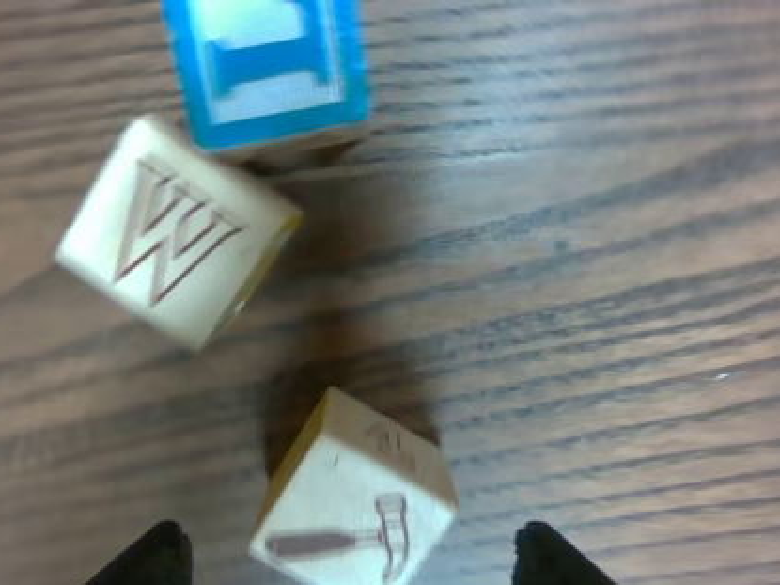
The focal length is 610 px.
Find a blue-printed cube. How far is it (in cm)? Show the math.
Pixel: (267, 53)
Edges: (181, 78), (360, 57)
Span in the image = √((360 − 181)² + (78 − 57)²) = 180 px
True span ≈ 2.9 cm
Depth = focal length × true span / span in the image = 610 × 2.9 / 180 = 9.8 cm
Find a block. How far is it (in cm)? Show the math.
Pixel: (183, 226)
Edges: (128, 307), (219, 164)
Span in the image = √((219 − 128)² + (307 − 164)²) = 169 px
True span ≈ 2.9 cm
Depth = focal length × true span / span in the image = 610 × 2.9 / 169 = 10.5 cm
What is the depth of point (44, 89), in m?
0.13
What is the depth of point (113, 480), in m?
0.15
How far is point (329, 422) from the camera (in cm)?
11.8
